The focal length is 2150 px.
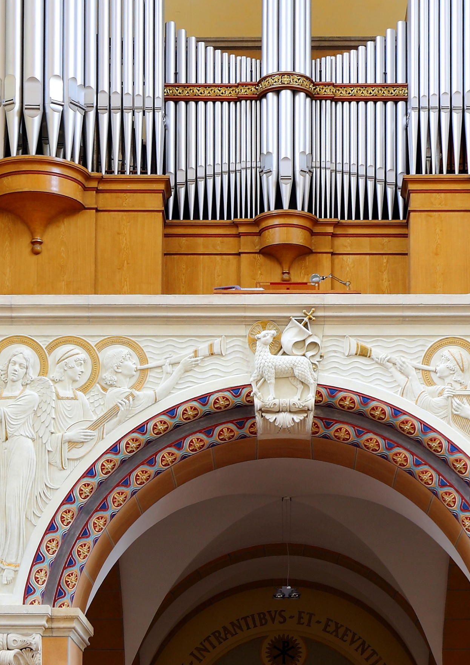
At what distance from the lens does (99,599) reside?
1807 cm

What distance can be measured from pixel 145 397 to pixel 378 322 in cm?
156

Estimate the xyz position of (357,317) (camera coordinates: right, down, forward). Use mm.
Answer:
(778, -97, 13757)

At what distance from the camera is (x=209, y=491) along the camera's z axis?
15.5 m

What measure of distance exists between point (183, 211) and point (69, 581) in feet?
12.5

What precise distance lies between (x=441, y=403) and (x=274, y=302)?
1240mm

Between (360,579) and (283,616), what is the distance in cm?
107

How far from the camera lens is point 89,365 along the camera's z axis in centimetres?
1379

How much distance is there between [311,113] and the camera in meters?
16.5

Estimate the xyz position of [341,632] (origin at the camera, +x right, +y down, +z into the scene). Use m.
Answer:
(1.02, 2.87, 20.92)

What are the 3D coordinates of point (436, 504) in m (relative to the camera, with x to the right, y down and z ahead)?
(1.31, 1.11, 14.04)

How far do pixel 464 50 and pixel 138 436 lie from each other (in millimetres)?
4508

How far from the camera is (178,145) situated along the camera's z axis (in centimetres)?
1655

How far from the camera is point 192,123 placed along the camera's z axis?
16.5 metres

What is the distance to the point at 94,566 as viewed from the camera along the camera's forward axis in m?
14.0

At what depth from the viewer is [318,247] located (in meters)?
16.4

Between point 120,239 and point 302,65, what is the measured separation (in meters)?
1.95

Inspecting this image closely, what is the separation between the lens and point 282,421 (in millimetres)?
13768

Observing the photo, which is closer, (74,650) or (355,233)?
(74,650)

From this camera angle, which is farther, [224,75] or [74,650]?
[224,75]

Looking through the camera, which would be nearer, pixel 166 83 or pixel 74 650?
pixel 74 650
